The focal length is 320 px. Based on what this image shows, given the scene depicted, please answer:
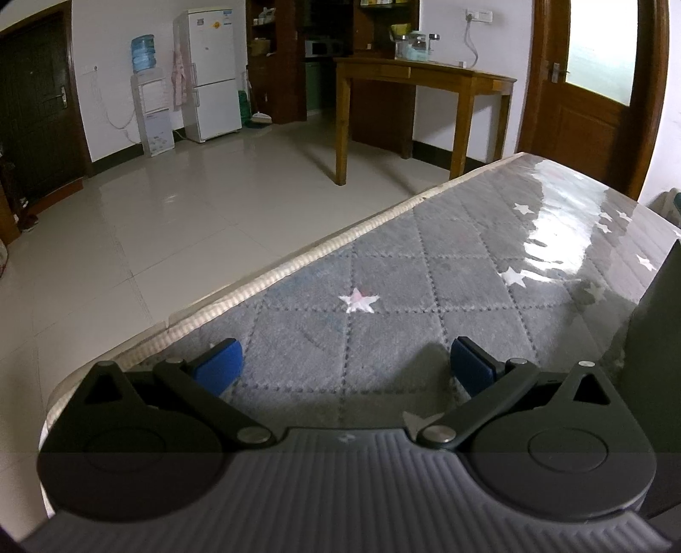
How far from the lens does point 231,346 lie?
12.7 centimetres

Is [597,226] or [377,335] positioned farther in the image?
[597,226]

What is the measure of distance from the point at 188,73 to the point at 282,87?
3.455 feet

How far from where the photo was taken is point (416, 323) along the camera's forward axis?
173 mm

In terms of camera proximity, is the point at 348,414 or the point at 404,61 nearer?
the point at 348,414

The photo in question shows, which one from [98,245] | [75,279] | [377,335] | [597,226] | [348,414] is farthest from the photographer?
[98,245]

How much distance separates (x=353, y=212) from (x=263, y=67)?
2.629 meters

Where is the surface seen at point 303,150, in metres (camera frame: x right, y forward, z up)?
(-0.363, 2.451, 0.939)

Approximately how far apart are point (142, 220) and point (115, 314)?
0.796m

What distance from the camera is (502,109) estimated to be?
1645mm

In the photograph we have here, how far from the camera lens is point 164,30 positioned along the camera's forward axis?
2.144 m

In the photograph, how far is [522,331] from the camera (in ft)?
0.541

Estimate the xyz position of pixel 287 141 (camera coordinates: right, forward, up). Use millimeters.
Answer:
(-538, 2665, 1116)

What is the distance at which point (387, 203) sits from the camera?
173.4 cm

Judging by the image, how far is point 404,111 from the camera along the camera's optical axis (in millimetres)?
2189

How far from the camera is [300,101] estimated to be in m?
3.219

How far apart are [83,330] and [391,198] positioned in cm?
168.9

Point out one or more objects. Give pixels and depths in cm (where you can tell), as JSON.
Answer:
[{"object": "grey star-patterned table", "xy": [447, 272], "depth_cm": 20.8}, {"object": "wooden side table", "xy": [422, 80], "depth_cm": 120.8}, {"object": "dark grey box", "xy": [651, 340]}]
